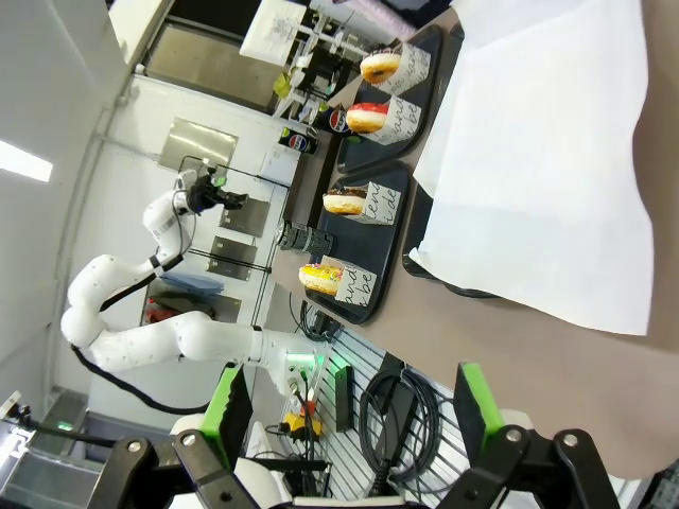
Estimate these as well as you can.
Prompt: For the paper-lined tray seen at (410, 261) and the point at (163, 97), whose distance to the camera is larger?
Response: That would be the point at (163, 97).

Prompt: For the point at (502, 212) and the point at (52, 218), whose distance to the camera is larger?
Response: That would be the point at (52, 218).

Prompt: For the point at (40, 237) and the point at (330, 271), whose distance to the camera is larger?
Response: That would be the point at (40, 237).

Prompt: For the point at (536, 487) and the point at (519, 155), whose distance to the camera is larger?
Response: That would be the point at (519, 155).

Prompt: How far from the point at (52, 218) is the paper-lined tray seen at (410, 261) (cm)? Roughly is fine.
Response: It's about 369cm.

